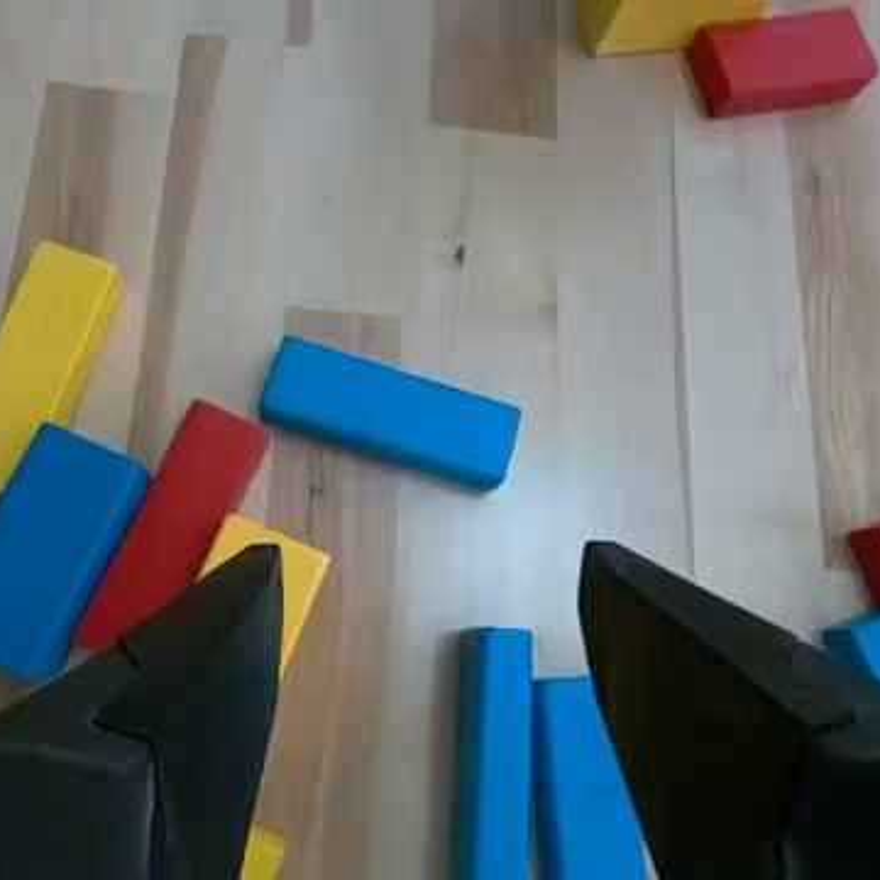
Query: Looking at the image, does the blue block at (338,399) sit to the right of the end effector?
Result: no
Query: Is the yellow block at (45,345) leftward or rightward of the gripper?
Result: left
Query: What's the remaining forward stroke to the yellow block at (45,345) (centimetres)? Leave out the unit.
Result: 12.6
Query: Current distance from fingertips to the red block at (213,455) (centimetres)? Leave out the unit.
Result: 12.6
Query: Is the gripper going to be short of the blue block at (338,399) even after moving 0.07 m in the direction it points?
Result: yes
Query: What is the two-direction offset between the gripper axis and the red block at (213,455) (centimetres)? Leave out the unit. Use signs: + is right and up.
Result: -5.0, -2.6
